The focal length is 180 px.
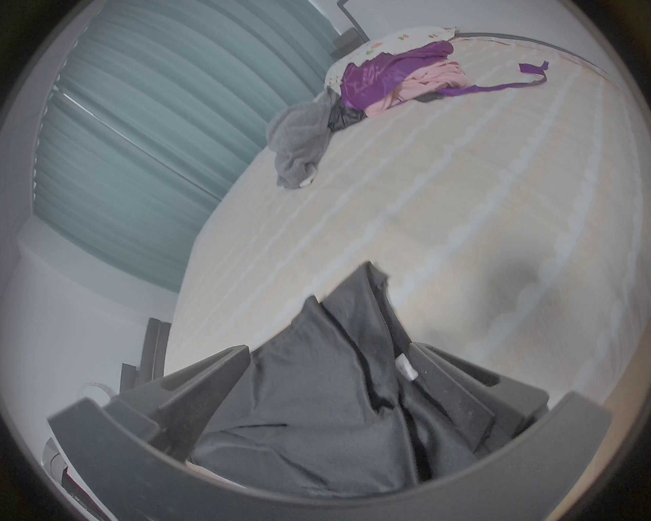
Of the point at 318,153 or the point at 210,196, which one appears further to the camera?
the point at 210,196

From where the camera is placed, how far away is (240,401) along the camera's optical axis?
0.633 ft

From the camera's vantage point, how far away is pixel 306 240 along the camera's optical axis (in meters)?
0.26

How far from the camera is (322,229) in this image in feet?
0.81

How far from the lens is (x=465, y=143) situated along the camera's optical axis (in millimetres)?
152

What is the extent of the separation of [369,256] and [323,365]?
0.387ft

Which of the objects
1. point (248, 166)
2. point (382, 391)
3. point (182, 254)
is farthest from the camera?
point (182, 254)

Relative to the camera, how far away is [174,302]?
6.309 feet

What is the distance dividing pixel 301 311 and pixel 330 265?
64mm

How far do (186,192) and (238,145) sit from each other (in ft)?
2.08

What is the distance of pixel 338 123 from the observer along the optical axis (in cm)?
35.1

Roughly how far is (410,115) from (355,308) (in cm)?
33.2

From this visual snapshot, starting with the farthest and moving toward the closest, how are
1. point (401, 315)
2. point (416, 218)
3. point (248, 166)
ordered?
point (248, 166), point (416, 218), point (401, 315)

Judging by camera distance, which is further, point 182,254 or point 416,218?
point 182,254

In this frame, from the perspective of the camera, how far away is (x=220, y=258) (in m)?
0.52

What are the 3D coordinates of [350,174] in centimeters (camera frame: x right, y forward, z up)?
(4.1, 26.3, 13.7)

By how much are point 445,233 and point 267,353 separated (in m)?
0.24

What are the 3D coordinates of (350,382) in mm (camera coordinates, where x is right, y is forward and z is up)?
(21, 125, -100)

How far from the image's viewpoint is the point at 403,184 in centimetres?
19.0

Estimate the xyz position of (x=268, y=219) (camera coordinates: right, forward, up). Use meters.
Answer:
(-0.128, 0.384, 0.092)

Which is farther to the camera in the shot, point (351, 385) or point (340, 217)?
point (340, 217)

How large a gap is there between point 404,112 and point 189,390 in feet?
1.40

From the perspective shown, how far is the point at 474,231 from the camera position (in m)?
0.12
